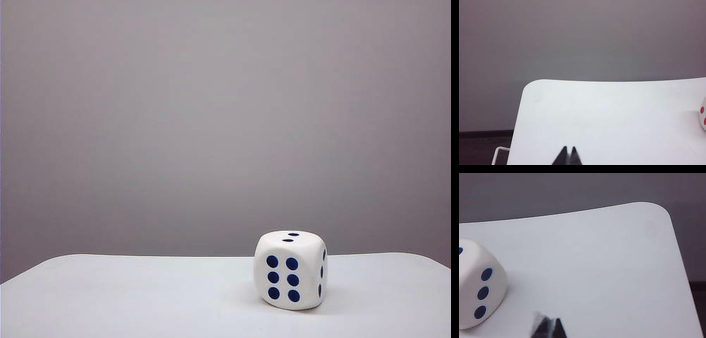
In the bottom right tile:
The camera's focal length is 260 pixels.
how far from the dice at x=459, y=282 are the gripper tips right now
(A) 23 cm
(B) 50 cm
(C) 108 cm
Answer: (A) 23 cm
